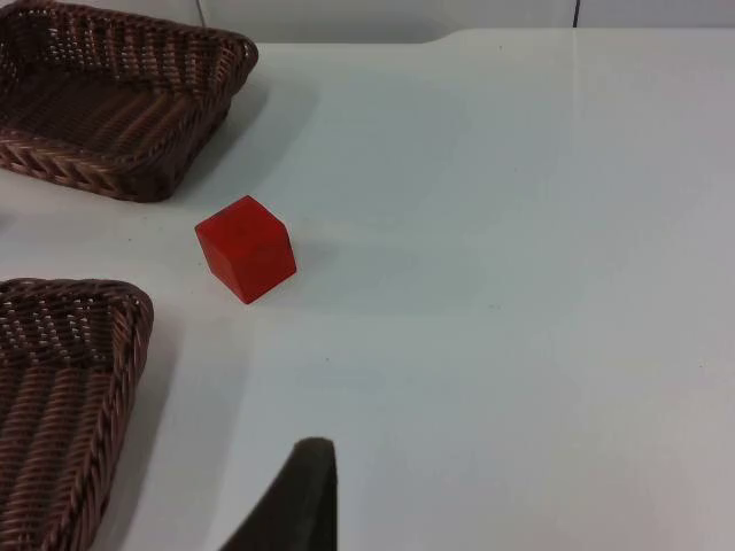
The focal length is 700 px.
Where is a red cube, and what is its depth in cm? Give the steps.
Location: (244, 240)
Endpoints: (224, 208), (272, 288)
Size in the image = √((272 − 224)² + (288 − 208)²) = 93 px
Real size ≈ 6.7 cm
Depth = focal length × real size / size in the image = 700 × 6.7 / 93 = 50.4 cm
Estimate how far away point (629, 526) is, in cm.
38.4
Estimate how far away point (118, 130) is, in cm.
64.2
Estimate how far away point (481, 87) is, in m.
0.664
